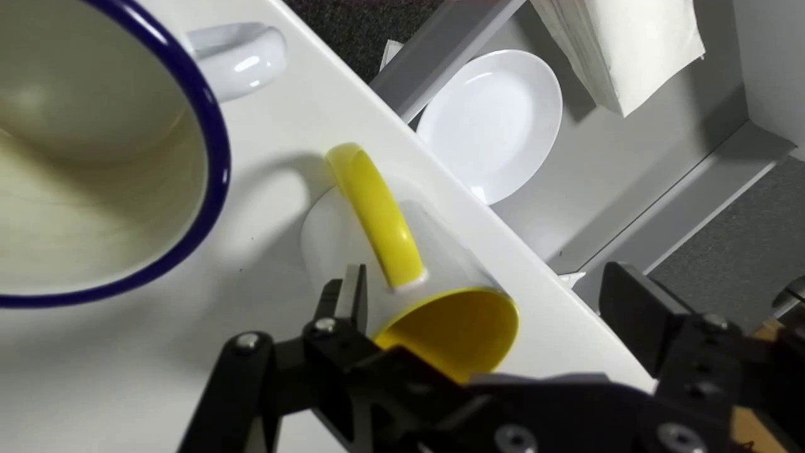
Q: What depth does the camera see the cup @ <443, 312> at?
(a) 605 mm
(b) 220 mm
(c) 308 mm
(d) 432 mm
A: b
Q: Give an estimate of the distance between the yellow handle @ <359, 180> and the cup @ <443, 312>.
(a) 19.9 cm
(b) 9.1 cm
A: b
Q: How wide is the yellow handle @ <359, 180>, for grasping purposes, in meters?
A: 0.015 m
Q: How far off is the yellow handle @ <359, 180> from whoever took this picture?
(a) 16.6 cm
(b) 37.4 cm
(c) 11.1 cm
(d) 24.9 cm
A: a
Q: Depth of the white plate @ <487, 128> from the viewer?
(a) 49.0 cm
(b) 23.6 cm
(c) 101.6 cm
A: a
